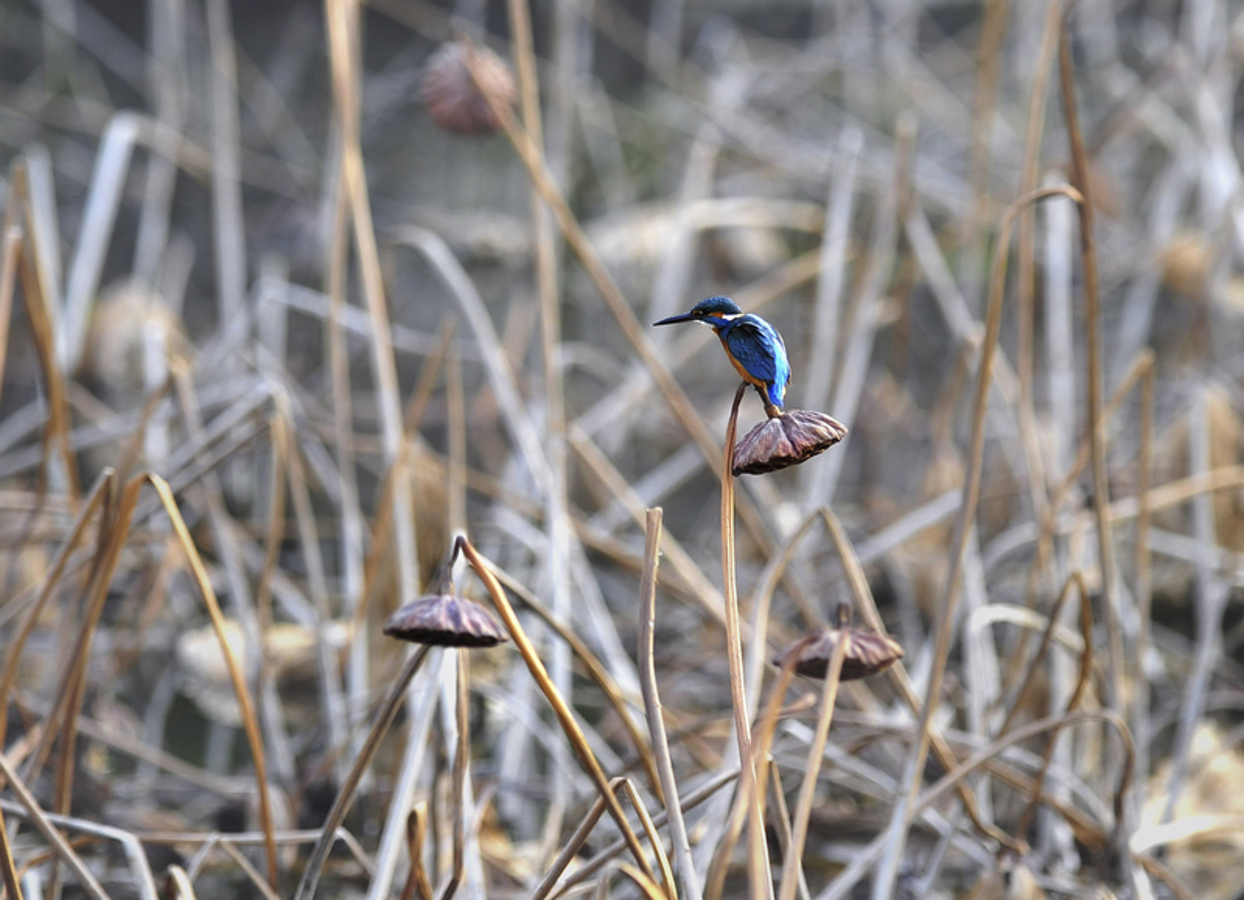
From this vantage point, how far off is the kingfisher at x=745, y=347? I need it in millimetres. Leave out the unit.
1275
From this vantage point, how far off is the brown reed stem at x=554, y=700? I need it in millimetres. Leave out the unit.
1436
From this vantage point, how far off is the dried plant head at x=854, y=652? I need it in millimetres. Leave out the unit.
1417
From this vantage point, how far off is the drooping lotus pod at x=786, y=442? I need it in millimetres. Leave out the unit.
1208
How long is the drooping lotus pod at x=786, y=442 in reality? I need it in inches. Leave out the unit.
3.2
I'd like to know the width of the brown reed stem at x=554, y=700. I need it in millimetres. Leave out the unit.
9
